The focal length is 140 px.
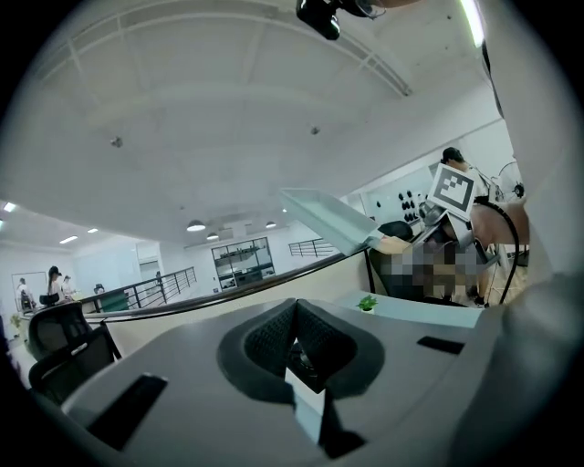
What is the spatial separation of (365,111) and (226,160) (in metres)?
3.46

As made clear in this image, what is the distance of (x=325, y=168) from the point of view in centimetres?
418.9

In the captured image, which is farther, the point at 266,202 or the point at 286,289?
the point at 266,202

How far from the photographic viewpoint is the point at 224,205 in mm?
5028

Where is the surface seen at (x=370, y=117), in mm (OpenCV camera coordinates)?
(1799, -2687, 2410)

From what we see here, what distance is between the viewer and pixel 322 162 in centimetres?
403.1

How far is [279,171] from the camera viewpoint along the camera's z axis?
13.109 ft

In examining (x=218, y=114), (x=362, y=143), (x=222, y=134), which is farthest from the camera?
(x=362, y=143)

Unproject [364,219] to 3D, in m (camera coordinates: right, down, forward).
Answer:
(0.175, -0.031, 0.319)

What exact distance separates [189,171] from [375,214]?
20.502 feet

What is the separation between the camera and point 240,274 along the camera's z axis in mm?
6694

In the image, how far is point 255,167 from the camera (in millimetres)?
3531

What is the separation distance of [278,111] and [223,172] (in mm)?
2148

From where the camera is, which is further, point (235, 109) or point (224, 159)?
point (224, 159)

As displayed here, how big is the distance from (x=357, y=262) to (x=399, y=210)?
452.7 cm

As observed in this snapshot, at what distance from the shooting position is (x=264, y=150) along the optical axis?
3.02 meters

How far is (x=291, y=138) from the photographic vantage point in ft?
9.32
